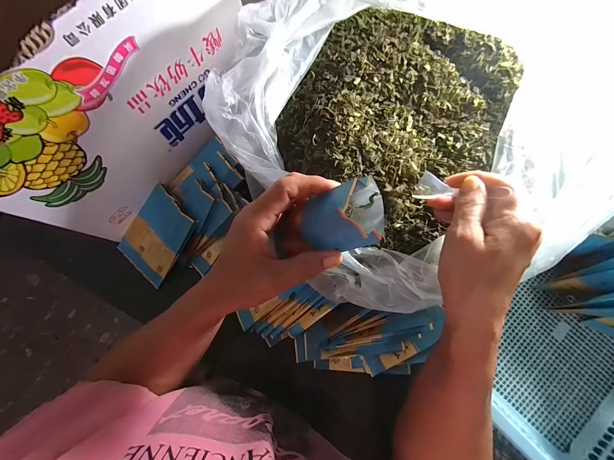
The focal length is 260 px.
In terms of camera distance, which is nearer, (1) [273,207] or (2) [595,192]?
(1) [273,207]

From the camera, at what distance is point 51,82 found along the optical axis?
22.5 centimetres

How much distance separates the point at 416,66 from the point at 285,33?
0.484 feet

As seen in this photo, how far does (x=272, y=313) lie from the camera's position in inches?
14.11

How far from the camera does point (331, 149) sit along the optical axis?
270 mm

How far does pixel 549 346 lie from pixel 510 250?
0.956 feet

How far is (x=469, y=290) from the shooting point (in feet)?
0.65

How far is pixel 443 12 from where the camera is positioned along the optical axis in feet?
1.19

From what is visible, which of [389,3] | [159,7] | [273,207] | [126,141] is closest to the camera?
[273,207]

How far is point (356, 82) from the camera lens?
279 mm

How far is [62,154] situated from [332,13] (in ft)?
1.09

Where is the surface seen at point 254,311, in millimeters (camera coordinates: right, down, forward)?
(-72, 114, 364)

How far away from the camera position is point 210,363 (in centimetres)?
42.7

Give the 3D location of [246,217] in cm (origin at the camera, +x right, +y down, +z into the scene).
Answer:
(-4.6, -0.9, 20.0)

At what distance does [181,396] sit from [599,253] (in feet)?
1.65

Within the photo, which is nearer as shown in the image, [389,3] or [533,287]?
[389,3]

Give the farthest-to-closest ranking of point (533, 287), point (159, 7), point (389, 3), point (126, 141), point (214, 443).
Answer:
point (533, 287)
point (126, 141)
point (389, 3)
point (159, 7)
point (214, 443)

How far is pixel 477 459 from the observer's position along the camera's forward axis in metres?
0.22

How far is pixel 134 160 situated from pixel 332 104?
0.27 metres

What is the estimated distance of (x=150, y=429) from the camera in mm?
228

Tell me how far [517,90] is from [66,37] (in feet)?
1.43

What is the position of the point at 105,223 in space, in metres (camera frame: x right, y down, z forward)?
(-0.289, -0.009, 0.375)

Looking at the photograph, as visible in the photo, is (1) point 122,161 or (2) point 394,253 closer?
(2) point 394,253
